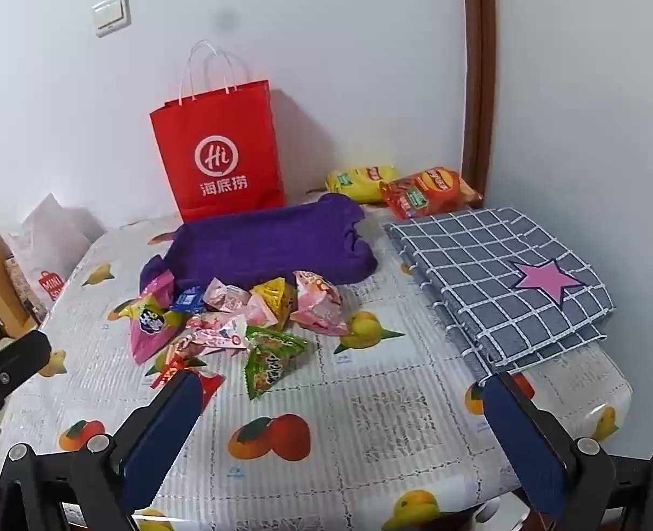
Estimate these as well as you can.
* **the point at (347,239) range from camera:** 20.2in
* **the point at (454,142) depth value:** 30.2in
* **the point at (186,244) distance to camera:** 23.5in
